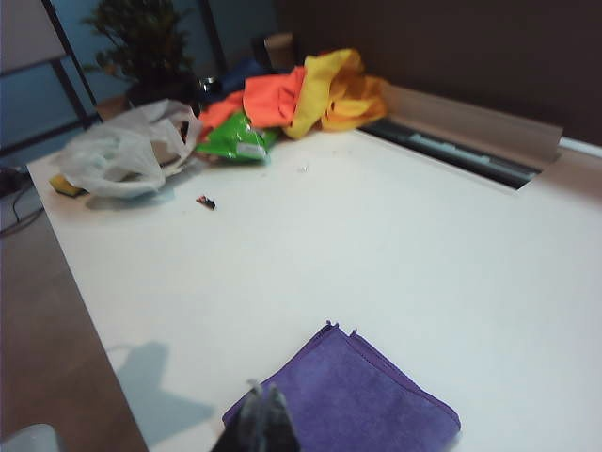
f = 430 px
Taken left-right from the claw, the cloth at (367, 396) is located 60 mm to the right.
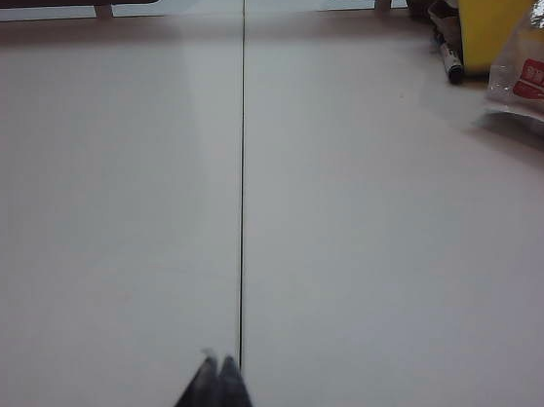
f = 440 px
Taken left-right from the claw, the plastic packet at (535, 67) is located 214 mm to the right.
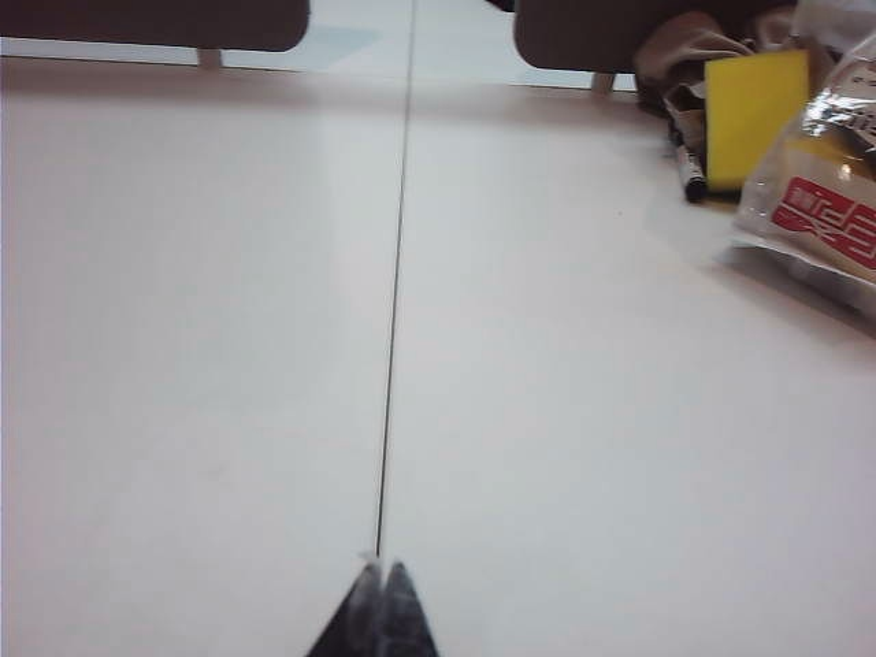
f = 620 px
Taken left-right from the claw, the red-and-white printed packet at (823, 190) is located 213 mm to the right.
